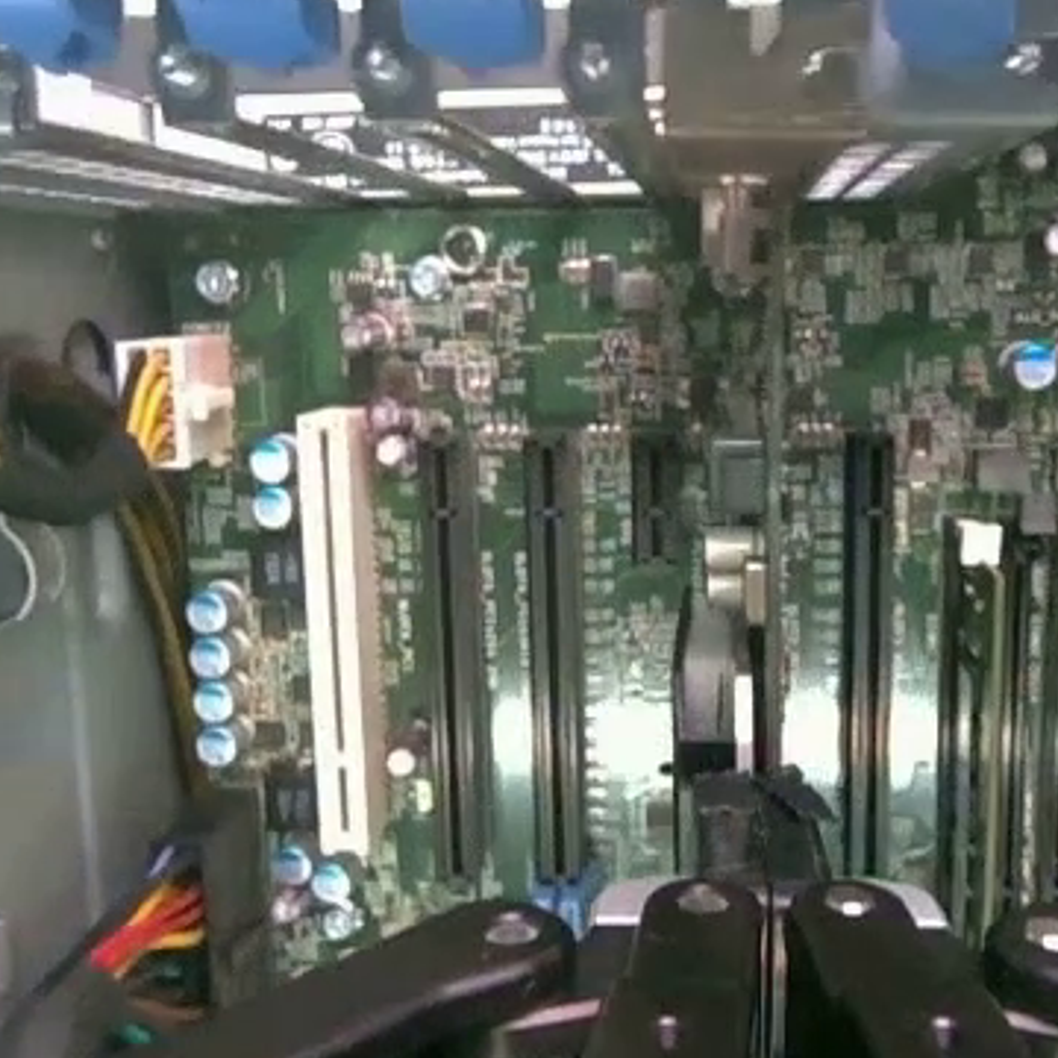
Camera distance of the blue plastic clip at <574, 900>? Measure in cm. Roughly 23.2 cm.
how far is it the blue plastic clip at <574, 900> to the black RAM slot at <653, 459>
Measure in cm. Roughly 9.0 cm.
